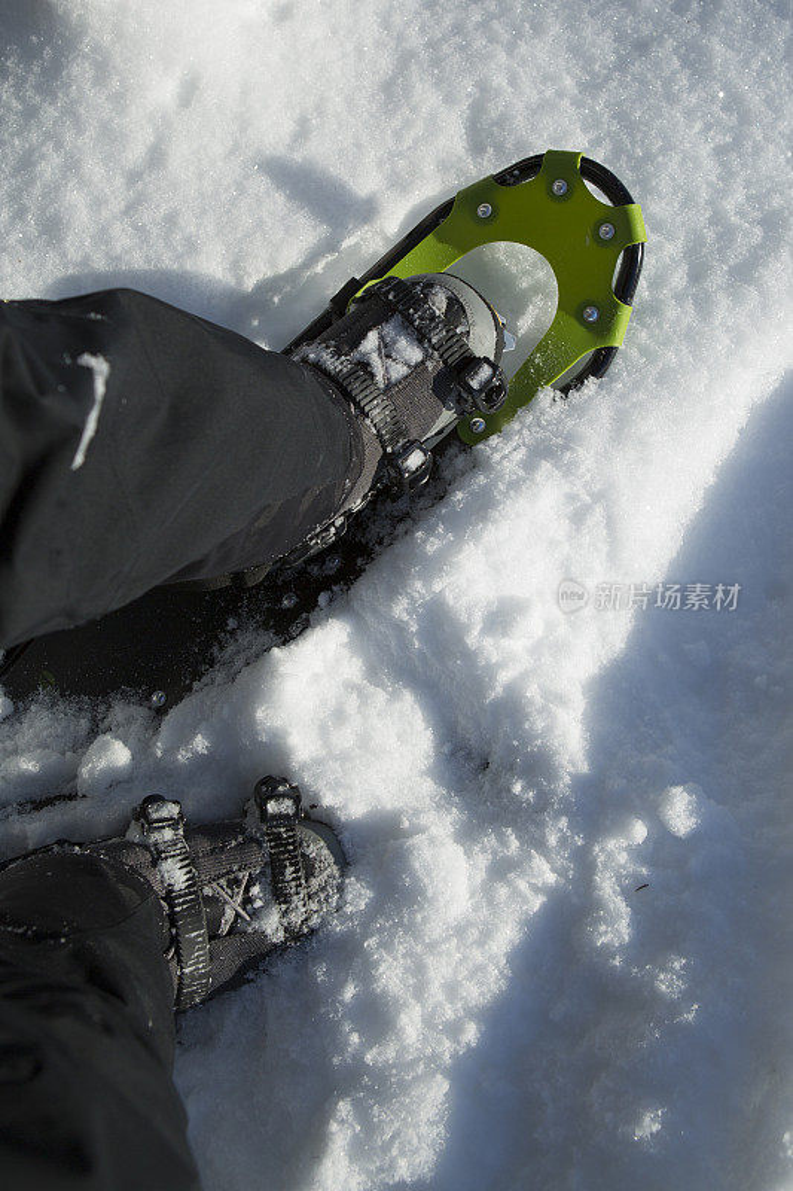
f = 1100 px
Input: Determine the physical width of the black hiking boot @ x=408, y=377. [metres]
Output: 0.120 metres.
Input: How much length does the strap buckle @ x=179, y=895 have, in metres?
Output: 0.109 metres.
